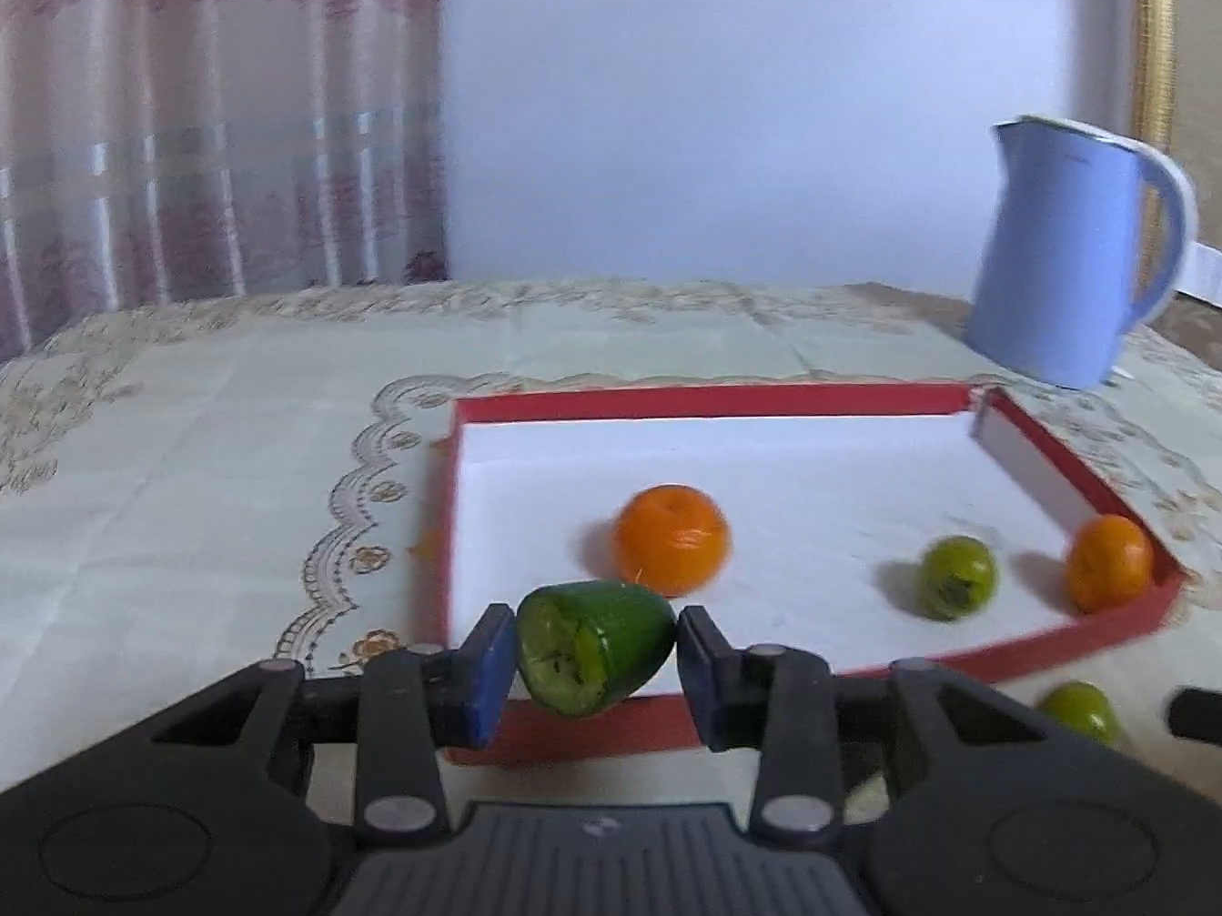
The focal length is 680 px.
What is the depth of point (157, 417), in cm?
36.7
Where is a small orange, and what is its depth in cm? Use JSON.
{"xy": [671, 532], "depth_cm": 23.8}
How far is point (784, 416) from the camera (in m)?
0.352
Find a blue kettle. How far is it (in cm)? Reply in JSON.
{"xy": [1055, 303], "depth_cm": 47.1}
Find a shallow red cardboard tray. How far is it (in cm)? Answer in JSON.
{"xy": [646, 721], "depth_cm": 17.8}
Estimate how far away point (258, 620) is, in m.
0.230
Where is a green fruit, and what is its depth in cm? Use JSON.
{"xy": [590, 639], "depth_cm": 12.3}
